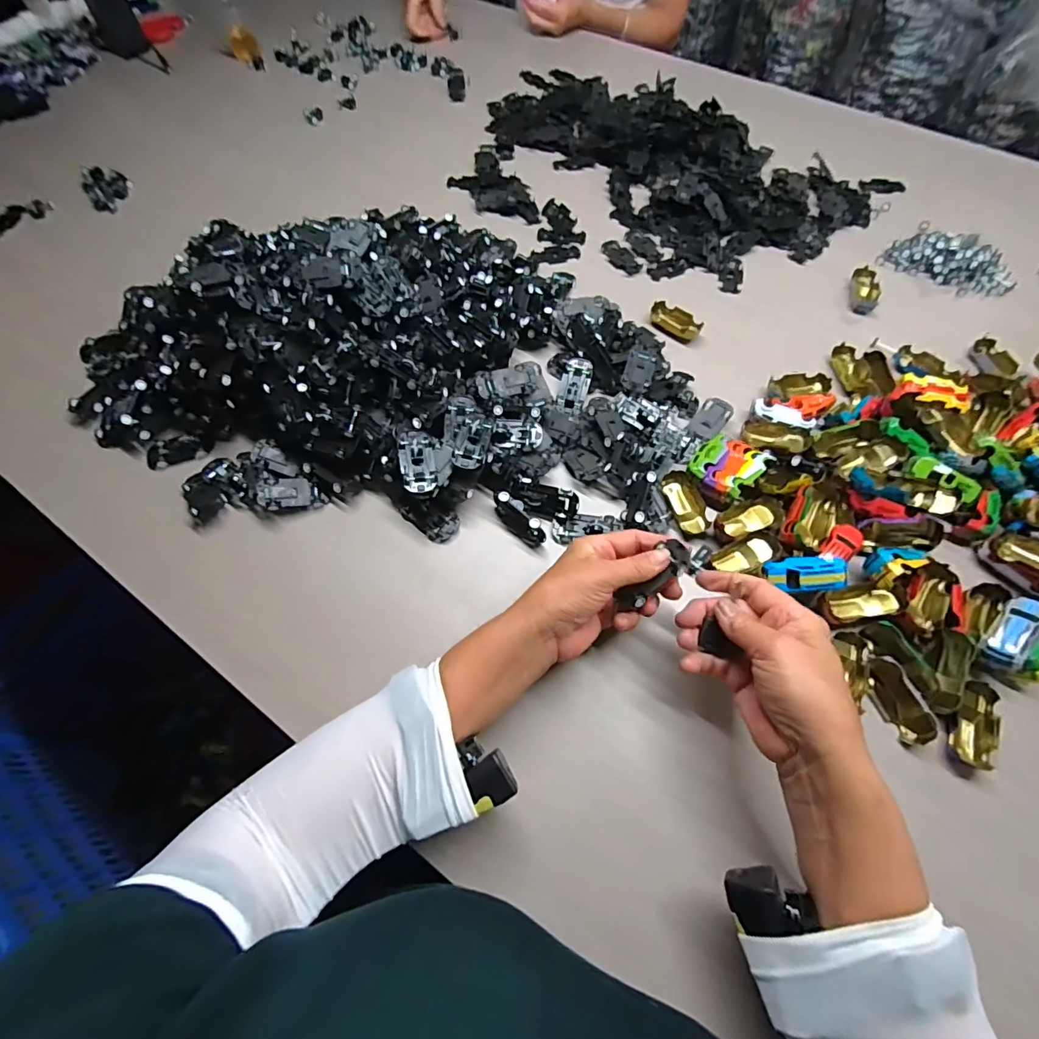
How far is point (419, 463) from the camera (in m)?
0.44
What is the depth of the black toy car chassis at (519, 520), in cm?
45.9
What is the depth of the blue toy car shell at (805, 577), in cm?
41.7
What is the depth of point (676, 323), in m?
0.58
